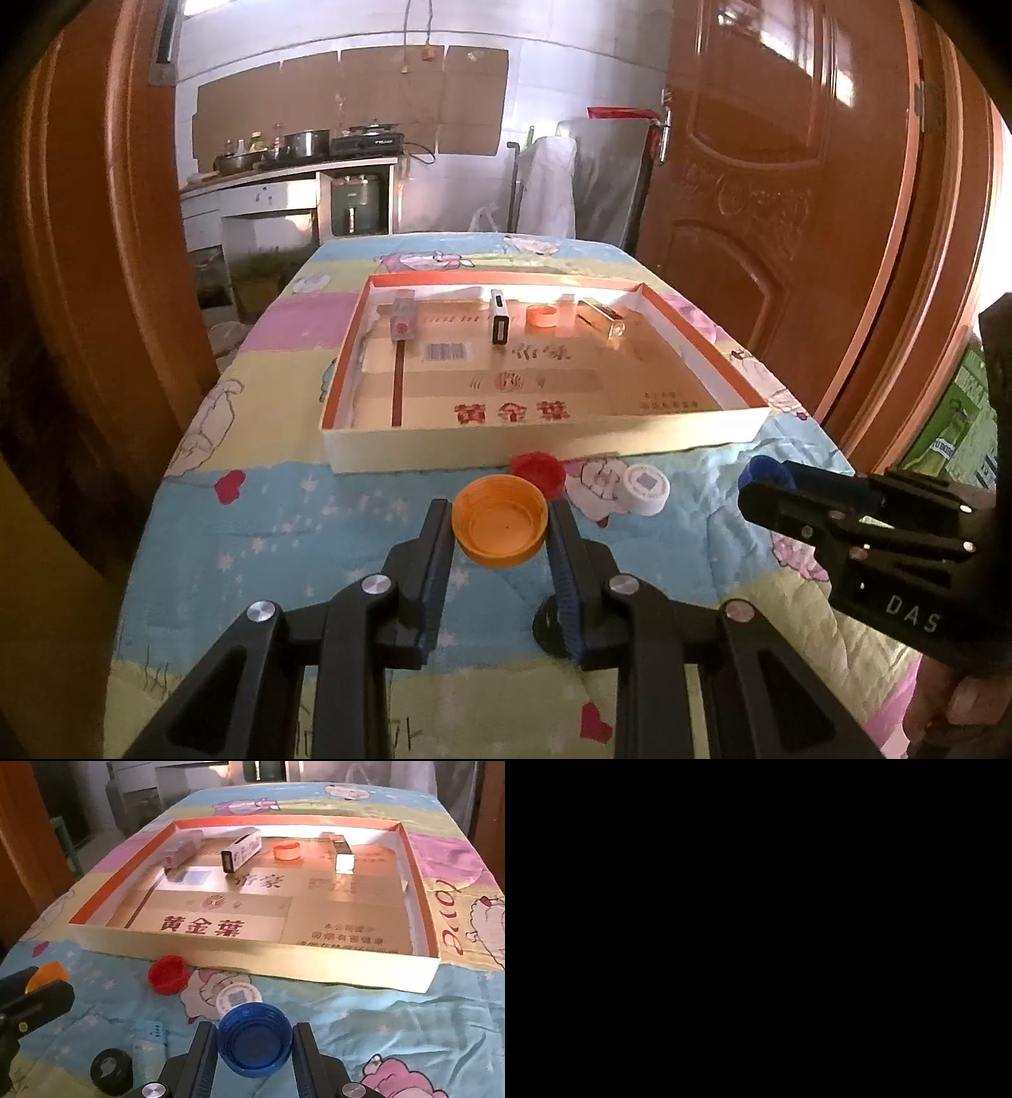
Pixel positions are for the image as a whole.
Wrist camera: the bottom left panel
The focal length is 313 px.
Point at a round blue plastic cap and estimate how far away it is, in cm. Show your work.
Location: (255, 1045)
Endpoints: (255, 1002), (255, 1078)
Apparent size = 1078 - 1002 = 76 px
Real size ~ 3.0 cm
Distance from the camera = focal length * real size / apparent size = 313 * 3.0 / 76 = 12.4 cm
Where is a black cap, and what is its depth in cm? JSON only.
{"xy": [112, 1070], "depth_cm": 16.4}
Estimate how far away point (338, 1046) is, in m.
0.171
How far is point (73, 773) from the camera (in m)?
2.137
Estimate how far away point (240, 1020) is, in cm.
12.5
